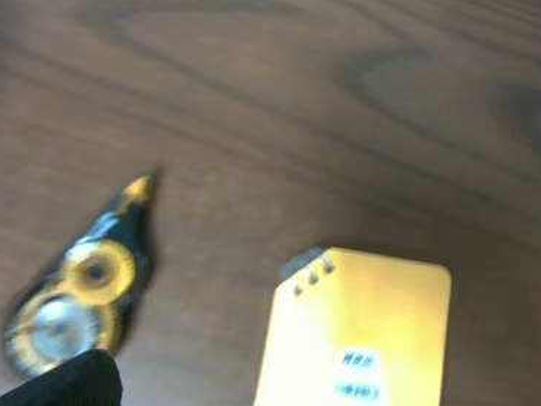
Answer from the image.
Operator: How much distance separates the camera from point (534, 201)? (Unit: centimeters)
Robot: 23.1 cm
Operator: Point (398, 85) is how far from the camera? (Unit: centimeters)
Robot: 24.9 cm
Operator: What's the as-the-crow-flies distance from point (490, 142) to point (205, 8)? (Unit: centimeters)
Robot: 16.8 cm
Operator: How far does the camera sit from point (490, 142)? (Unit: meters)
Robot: 0.240 m
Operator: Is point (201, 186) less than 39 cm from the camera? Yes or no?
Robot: yes
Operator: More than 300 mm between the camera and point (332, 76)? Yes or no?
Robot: no
